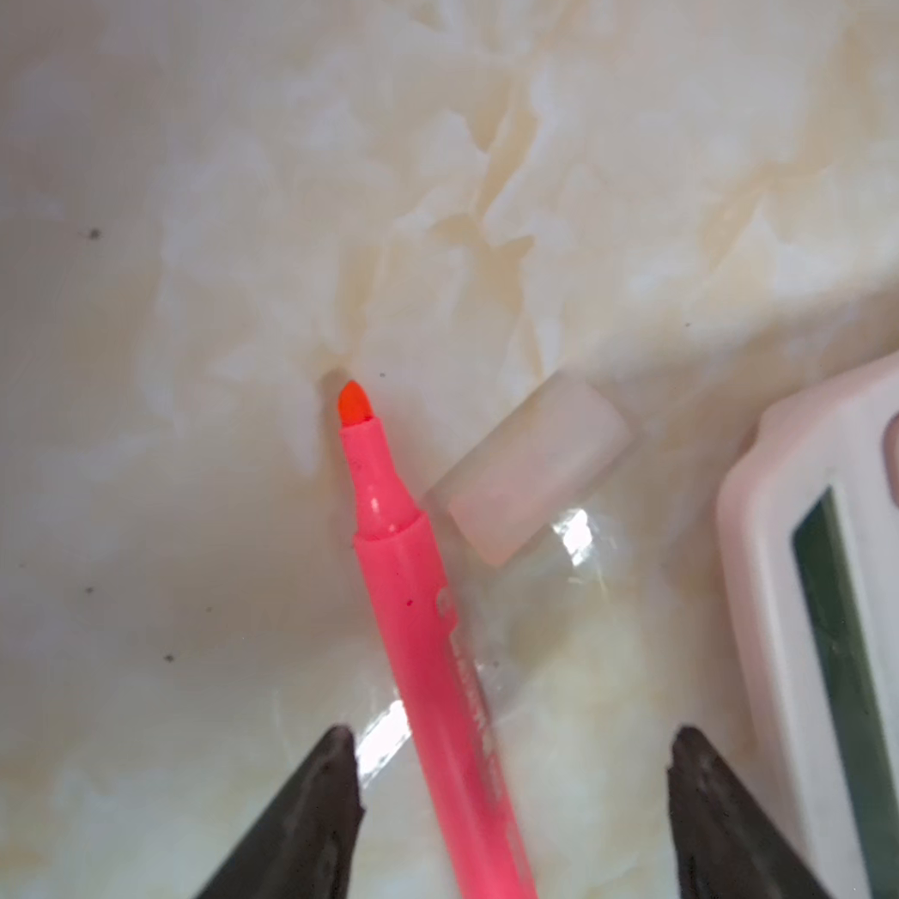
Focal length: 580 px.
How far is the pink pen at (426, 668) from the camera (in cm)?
11.3
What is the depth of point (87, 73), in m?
0.098
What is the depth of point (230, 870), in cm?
6.7
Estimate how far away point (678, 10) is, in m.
0.112
